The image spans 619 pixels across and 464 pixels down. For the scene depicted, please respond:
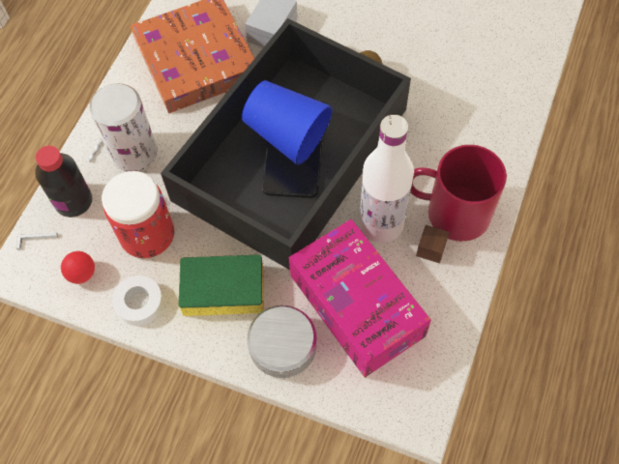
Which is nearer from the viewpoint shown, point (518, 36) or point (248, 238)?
point (248, 238)

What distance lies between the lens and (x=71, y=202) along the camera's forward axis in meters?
1.086

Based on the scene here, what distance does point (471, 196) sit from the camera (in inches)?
43.98

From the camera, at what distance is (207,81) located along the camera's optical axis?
1176 mm

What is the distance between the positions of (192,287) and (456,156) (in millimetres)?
373

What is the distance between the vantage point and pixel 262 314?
1.014 m

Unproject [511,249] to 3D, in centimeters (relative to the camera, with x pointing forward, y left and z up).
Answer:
(212.3, -51.9, -4.6)

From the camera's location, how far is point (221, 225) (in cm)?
108.8

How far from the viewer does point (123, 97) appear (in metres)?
1.057

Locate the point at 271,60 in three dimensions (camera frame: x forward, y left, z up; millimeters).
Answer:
(1173, 54, 244)

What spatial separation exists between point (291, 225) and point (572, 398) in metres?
1.136

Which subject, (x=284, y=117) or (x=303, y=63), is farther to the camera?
(x=303, y=63)

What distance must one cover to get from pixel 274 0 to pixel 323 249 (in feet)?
1.402

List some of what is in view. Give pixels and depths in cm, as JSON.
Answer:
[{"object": "hex key", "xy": [33, 236], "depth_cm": 110.0}, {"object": "can", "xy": [124, 127], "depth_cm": 105.0}]

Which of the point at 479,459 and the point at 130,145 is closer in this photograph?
the point at 130,145

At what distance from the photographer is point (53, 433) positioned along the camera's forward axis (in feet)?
6.346

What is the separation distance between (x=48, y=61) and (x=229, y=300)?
165.6cm

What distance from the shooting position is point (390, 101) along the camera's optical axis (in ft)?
3.618
